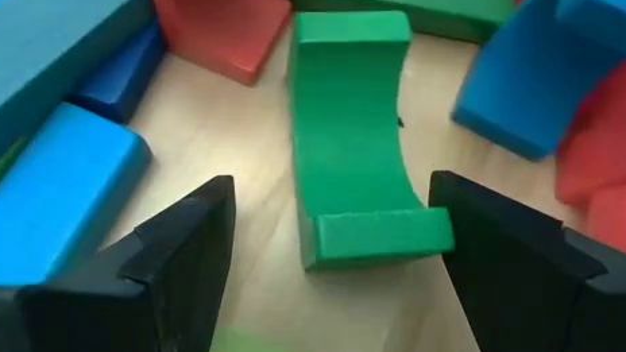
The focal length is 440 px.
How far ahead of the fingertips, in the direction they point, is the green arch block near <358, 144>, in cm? 1.0 centimetres.
